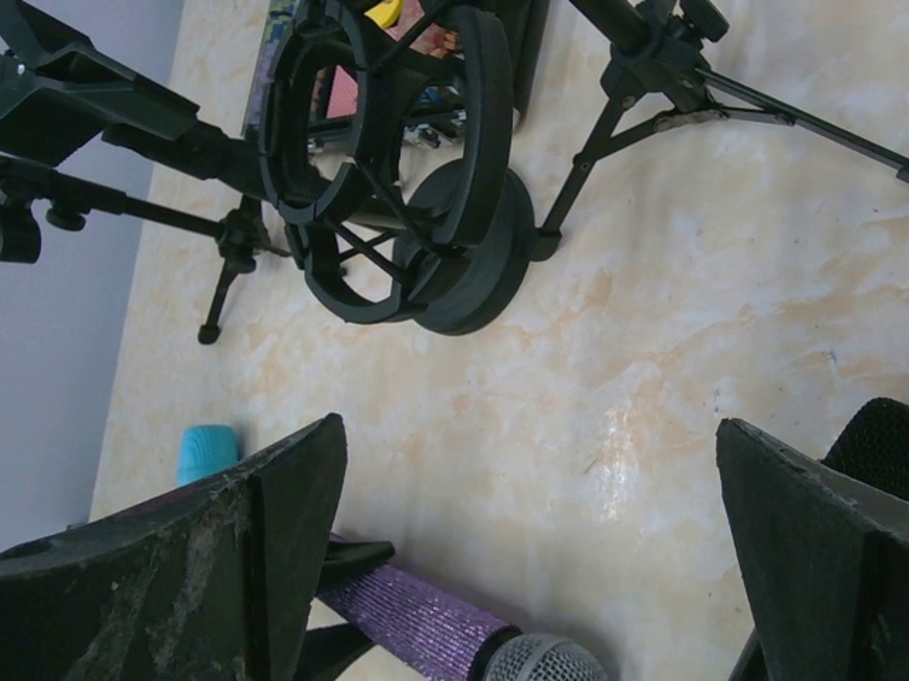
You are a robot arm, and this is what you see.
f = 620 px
Query: Along the gripper's pointing direction, would the round stand at column 473, row 304 lie beyond a 26 cm advance?
Result: no
Query: To grab the round stand at column 473, row 304, do I steer left or right?
Result: Confirmed: left.
